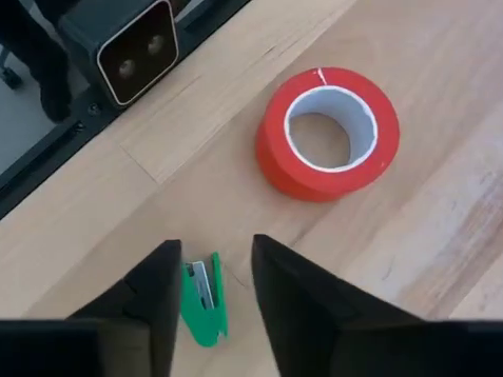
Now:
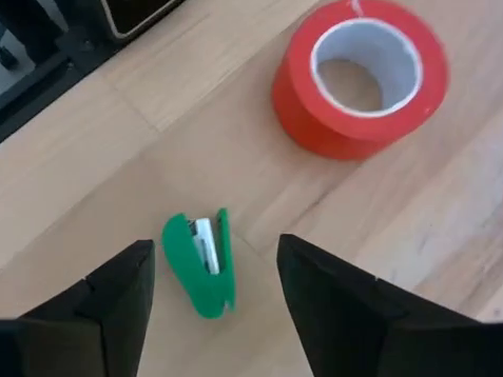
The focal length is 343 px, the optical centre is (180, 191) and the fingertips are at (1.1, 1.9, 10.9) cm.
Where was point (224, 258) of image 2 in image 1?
[217, 295]
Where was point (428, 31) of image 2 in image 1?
[383, 95]
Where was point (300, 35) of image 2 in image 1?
[275, 100]
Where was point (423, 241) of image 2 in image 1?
[388, 270]
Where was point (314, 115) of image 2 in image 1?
[287, 172]
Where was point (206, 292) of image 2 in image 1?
[203, 325]
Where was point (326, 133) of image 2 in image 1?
[298, 185]
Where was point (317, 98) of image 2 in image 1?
[290, 157]
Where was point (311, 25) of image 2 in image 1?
[284, 92]
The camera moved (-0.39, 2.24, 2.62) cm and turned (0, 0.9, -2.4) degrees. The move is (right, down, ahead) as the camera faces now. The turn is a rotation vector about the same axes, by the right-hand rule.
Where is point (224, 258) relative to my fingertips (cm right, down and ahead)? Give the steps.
Match in image 1: (217, 295)
Lens distortion: small
With the camera's turn undone = (217, 295) rotated by (0, -0.9, 2.4) degrees = (207, 296)
Shift in y = 296 - 258 = 38 px
Pixels from centre = 296 - 191 = 105 px
Depth = (focal length * move down - pixels from centre * move ahead) / shift = (343 * 2.24 - 105 * 2.62) / 38 = (768.32 - 275.1) / 38 = 493.22 / 38 = 13.0 cm
Right of the camera = (x - centre x) * depth / focal length = (224 - 180) * 13.0 / 343 = 1.7 cm
Down from the camera = (y - centre y) * depth / focal length = (258 - 191) * 13.0 / 343 = 2.5 cm
From the fingertips = (right, down, depth) - fingertips = (1.7, 2.5, 13.0) - (1.1, 1.9, 10.9) = (0.6, 0.6, 2.1) cm
Between the fingers? no
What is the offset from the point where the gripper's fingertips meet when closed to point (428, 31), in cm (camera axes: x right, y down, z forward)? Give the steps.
Match in image 1: (383, 95)
Lens distortion: small
With the camera's turn undone = (383, 95) rotated by (0, -0.9, 2.4) degrees = (380, 104)
Shift in y = 104 - 31 = 73 px
Pixels from centre = 104 - 191 = -87 px
Depth = (focal length * move down - pixels from centre * move ahead) / shift = (343 * 2.24 - (-87) * 2.62) / 73 = (768.32 - (-227.94)) / 73 = 996.26 / 73 = 13.6 cm
Right of the camera: about 10.0 cm
Down from the camera: about -6.5 cm
From the fingertips = (right, down, depth) - fingertips = (10.0, -6.5, 13.6) - (1.1, 1.9, 10.9) = (8.9, -8.4, 2.7) cm
Between the fingers? no
